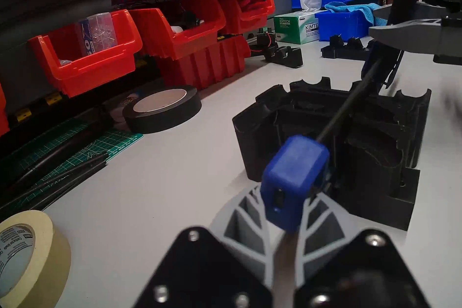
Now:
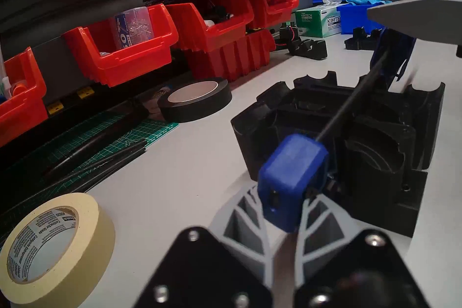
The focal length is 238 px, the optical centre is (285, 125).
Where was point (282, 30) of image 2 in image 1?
[259, 36]
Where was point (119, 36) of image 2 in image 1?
[83, 42]
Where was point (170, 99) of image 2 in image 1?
[136, 108]
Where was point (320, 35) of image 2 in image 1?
[298, 41]
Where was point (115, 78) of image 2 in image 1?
[74, 88]
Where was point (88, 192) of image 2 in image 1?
[49, 207]
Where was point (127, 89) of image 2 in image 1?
[96, 94]
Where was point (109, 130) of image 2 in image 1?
[72, 140]
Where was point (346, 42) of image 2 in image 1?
[323, 49]
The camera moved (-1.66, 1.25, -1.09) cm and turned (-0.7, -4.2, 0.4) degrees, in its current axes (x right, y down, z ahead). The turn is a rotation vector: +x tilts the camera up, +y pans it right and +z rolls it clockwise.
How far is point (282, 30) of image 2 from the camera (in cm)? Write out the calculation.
Same point in image 1: (259, 36)
Lens distortion: small
Without the rotation = (259, 36) rotated by (0.7, 4.2, -0.4) degrees = (276, 33)
Shift in x = 276 - 282 = -6 px, too small to triangulate
Estimated depth ≈ 58.8 cm
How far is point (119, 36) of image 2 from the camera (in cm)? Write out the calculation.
Same point in image 1: (83, 42)
Lens distortion: too large to triangulate
Estimated depth ≈ 30.9 cm
